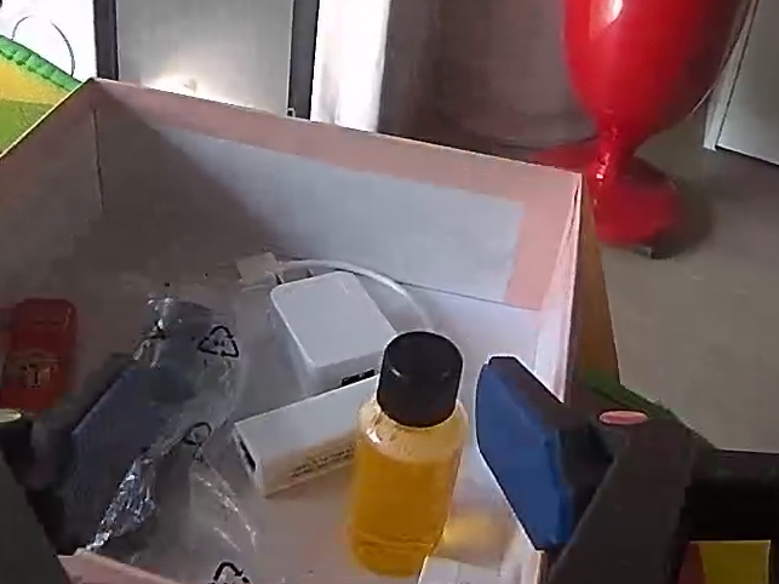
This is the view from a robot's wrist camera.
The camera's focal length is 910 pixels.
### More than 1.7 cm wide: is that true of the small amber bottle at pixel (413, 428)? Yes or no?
Yes

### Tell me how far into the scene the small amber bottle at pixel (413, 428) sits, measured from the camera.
222 mm

